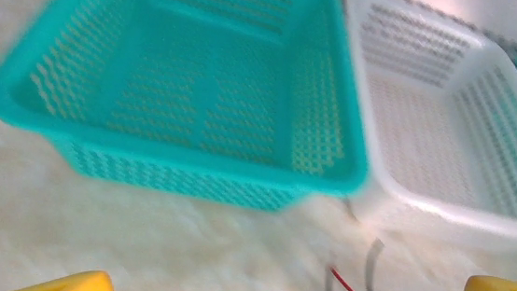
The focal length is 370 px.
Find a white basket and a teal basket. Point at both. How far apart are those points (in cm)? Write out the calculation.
White basket: at (472, 167), depth ≈ 49.6 cm
Teal basket: at (184, 69), depth ≈ 42.6 cm
Difference in the image plane ≈ 39.0 cm
Depth difference = 49.6 - 42.6 = 7.0 cm
Total distance = √(difference in the image plane² + depth difference²) = √(39.0² + 7.0²) = 39.6 cm
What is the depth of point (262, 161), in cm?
38.1
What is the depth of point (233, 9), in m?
0.492
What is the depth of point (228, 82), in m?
0.438
